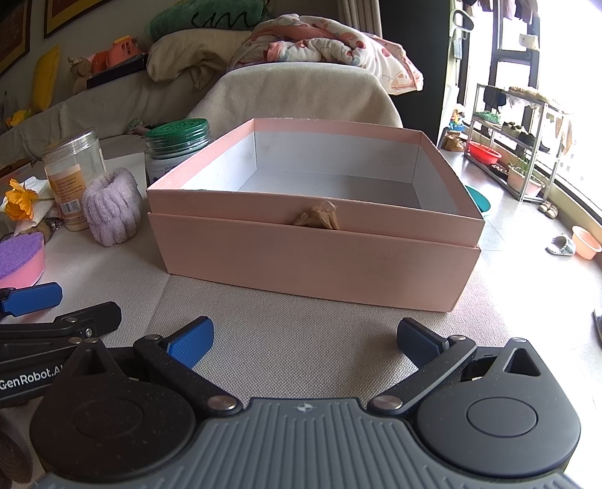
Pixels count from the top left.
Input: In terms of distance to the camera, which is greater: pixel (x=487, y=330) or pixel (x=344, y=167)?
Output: Pixel (x=344, y=167).
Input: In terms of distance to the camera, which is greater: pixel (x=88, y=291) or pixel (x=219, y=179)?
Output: Pixel (x=219, y=179).
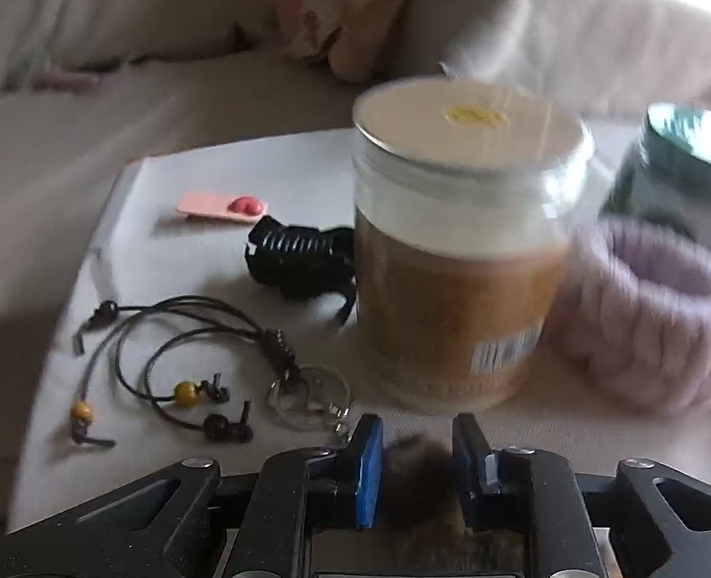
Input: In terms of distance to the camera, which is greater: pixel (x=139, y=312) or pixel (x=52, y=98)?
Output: Pixel (x=52, y=98).
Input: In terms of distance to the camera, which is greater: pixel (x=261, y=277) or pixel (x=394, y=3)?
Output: Pixel (x=394, y=3).
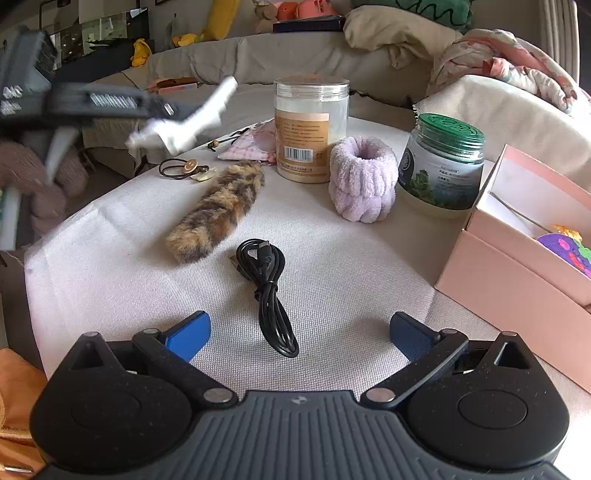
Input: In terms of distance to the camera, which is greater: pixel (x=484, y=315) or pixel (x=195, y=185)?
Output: Pixel (x=195, y=185).
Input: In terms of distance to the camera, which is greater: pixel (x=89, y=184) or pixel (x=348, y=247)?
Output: Pixel (x=89, y=184).
